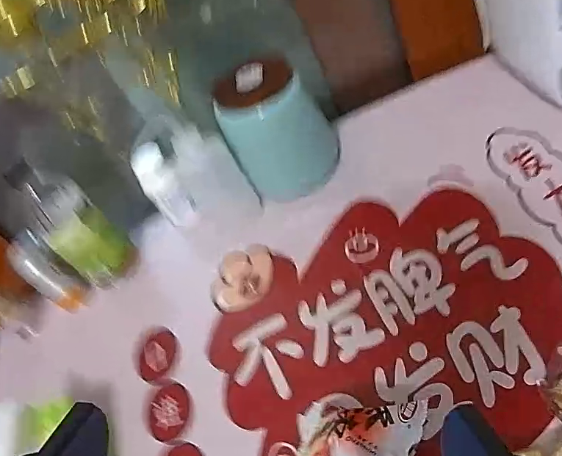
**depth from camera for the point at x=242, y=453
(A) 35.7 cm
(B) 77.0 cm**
(A)

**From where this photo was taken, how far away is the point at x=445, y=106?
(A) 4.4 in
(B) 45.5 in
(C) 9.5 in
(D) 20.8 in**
(D)

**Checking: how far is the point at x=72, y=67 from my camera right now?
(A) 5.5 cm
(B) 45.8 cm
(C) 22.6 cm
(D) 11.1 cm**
(B)

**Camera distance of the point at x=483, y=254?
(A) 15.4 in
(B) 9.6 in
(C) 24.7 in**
(A)

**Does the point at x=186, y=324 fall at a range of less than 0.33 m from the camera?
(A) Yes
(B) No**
(B)

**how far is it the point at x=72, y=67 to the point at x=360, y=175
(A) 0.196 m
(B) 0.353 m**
(B)

